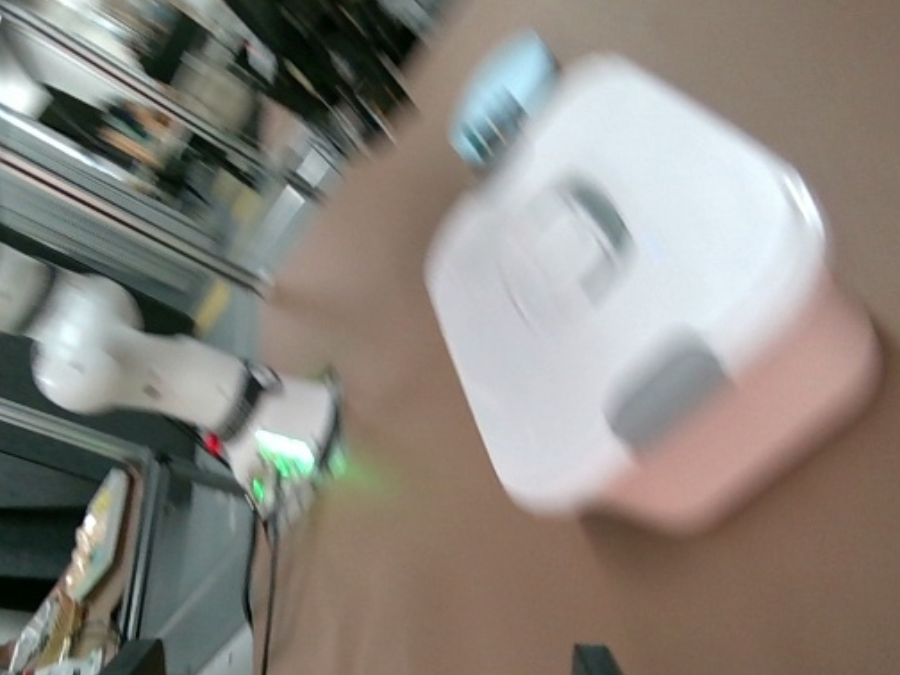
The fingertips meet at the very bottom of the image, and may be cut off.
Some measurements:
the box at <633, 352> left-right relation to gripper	right
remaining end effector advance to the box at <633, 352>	9.2 inches
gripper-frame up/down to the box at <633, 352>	2.5 inches up
